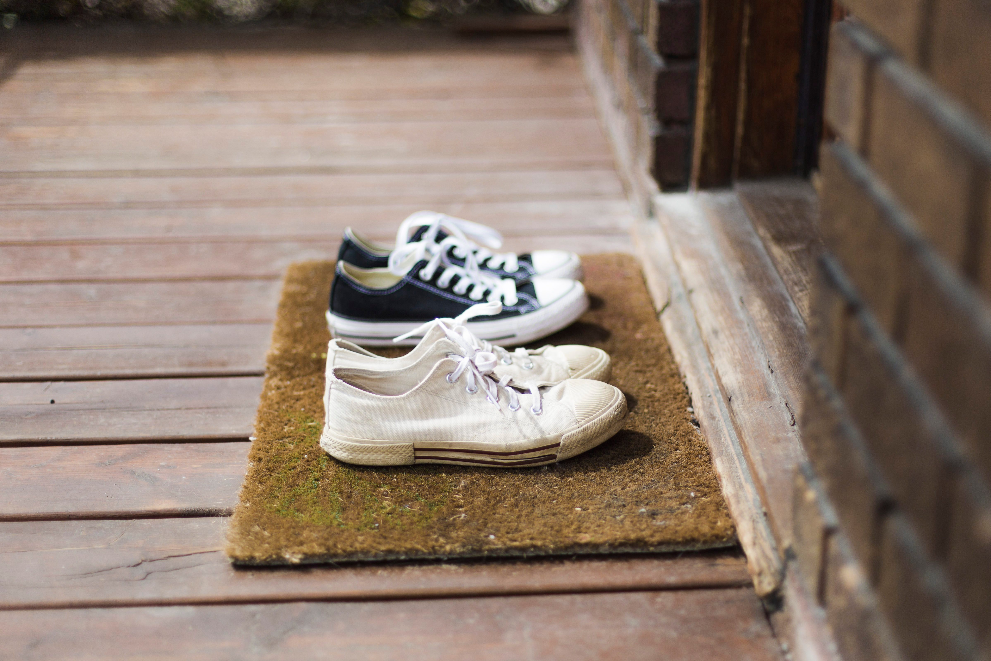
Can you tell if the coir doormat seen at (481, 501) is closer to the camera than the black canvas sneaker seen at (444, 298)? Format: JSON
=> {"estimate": true}
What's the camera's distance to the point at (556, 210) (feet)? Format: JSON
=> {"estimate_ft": 5.9}
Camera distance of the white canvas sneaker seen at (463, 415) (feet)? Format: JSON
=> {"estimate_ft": 4.1}
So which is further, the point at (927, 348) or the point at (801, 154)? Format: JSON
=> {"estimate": "point at (801, 154)"}
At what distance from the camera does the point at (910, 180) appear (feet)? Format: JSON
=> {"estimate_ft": 2.8}
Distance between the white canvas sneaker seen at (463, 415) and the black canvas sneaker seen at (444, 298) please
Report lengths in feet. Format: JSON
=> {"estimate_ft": 0.7}
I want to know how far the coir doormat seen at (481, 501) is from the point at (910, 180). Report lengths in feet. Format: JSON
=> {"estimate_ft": 1.6}
